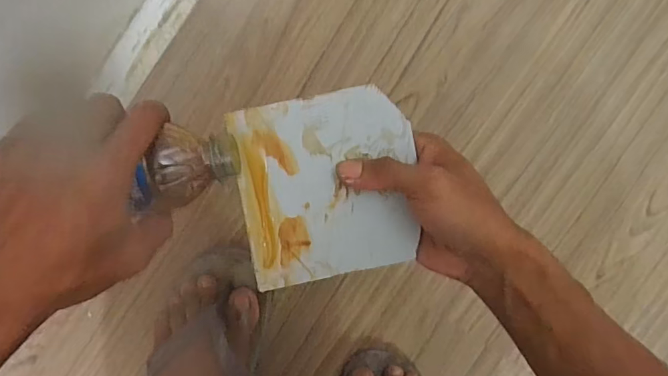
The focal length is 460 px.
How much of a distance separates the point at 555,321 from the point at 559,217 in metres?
0.216

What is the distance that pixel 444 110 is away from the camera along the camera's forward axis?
467mm

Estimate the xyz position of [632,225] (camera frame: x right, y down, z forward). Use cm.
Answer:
(31.3, 3.9, 48.4)

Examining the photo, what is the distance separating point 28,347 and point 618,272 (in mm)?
630

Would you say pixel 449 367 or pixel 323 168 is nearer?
pixel 323 168

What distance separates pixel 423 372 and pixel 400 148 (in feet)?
0.953

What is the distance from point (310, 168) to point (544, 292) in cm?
17.4

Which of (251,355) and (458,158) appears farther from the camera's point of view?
(251,355)

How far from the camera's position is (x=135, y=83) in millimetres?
453

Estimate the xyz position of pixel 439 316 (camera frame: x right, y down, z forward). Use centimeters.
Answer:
(11.2, 13.7, 49.0)

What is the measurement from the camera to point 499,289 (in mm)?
306

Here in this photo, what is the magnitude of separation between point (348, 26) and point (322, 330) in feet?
1.044

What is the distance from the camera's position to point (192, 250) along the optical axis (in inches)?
18.55

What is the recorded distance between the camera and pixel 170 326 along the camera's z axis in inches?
17.62

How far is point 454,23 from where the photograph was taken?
0.458 m

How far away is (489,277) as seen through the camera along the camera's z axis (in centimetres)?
30.6

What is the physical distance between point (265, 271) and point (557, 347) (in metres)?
0.201

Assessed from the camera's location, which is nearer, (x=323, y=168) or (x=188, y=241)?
(x=323, y=168)

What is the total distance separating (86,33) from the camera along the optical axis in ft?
1.307

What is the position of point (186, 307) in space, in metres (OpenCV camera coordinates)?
(-0.144, 0.117, 0.448)

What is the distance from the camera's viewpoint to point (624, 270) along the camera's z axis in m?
0.491
